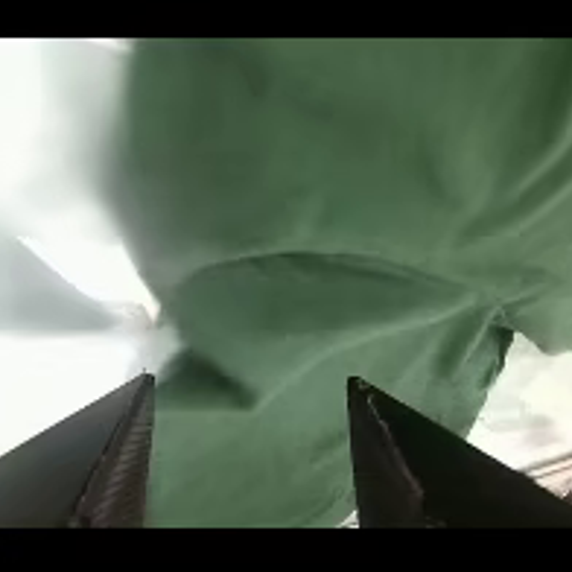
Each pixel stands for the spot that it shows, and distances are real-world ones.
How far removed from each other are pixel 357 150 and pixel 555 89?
0.080 m

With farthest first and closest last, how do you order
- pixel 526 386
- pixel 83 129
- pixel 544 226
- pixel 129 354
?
1. pixel 526 386
2. pixel 544 226
3. pixel 129 354
4. pixel 83 129

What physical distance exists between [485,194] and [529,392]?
218 millimetres

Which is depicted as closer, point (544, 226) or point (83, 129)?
point (83, 129)

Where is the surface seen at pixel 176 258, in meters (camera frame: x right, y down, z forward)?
(-0.029, -0.007, 0.187)

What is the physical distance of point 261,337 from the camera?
0.231 m

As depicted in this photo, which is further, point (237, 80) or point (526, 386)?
point (526, 386)

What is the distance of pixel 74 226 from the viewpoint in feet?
0.530

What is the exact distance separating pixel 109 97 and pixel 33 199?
0.093 ft

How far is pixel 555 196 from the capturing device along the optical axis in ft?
0.912

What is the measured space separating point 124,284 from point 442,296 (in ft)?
0.457

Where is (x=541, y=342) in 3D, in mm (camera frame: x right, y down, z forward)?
(137, 31, 380)

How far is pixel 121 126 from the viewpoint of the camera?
151 millimetres

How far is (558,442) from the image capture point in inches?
21.82

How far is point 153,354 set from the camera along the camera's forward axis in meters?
0.207

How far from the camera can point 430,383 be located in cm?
32.9

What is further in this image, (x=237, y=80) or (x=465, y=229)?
(x=465, y=229)

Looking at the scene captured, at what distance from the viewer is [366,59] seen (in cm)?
17.4

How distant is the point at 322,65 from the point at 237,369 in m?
0.109

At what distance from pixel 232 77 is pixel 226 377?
0.111 meters

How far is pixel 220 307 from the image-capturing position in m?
0.214

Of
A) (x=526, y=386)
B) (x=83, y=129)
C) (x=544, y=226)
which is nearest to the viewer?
(x=83, y=129)

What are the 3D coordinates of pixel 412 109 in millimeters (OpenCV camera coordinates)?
(35, -49, 197)
